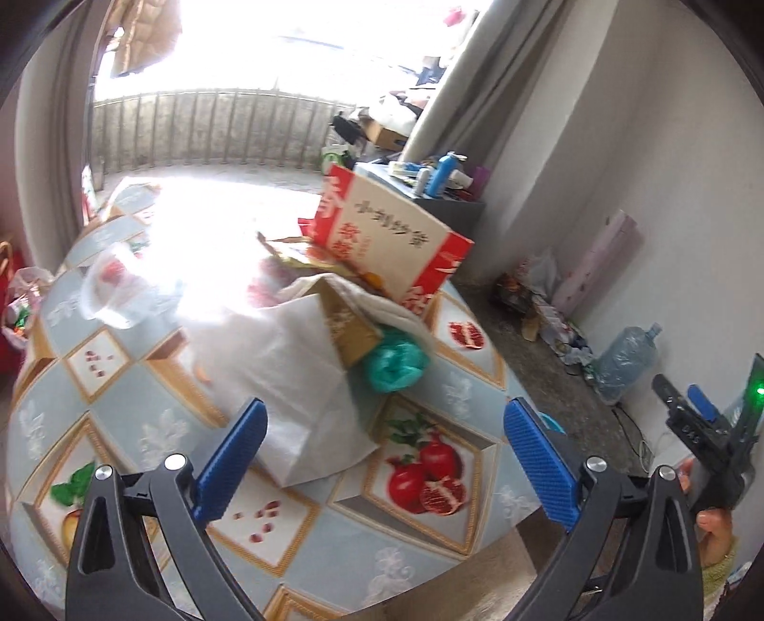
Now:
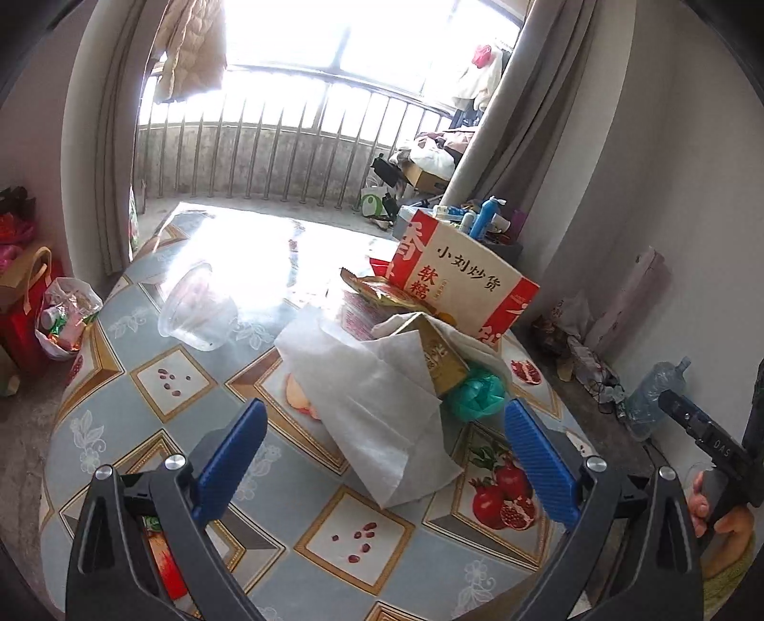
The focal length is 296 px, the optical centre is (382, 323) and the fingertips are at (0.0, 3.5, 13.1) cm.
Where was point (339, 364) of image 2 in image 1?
[234, 334]
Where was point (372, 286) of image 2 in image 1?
[286, 248]
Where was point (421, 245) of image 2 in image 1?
[340, 200]
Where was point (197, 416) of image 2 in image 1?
[118, 395]
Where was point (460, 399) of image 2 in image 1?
[372, 368]
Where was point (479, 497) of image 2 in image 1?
[397, 477]
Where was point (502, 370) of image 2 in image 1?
[422, 336]
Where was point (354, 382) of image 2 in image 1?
[250, 353]
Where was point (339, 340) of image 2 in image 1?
[234, 309]
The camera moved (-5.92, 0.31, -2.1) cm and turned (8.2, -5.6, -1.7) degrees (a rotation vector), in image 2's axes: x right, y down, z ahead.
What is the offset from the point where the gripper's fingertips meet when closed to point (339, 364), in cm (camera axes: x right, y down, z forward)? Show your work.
Same point in image 1: (234, 334)
Lens distortion: too large to triangulate
Estimated depth ≈ 23.4 cm
Right of the camera ≈ -3.4 cm
Down from the camera ≈ 3.4 cm
From the fingertips = (right, down, depth) − fingertips = (-3.4, 3.4, 23.4) − (0.0, 3.5, 13.1) = (-3.4, -0.1, 10.3) cm
Would closing now pinch that exact spot? no
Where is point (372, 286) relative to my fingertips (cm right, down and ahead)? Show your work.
Same point in image 1: (286, 248)
Lens distortion: too large to triangulate
Estimated depth ≈ 34.6 cm
Right of the camera = (x − centre x) × depth ÷ focal length = (372 − 382) × 34.6 ÷ 296 = -1.2 cm
Down from the camera = (y − centre y) × depth ÷ focal length = (286 − 323) × 34.6 ÷ 296 = -4.3 cm
From the fingertips = (right, down, depth) − fingertips = (-1.2, -4.3, 34.6) − (0.0, 3.5, 13.1) = (-1.2, -7.8, 21.5) cm
Would closing now pinch that exact spot? no
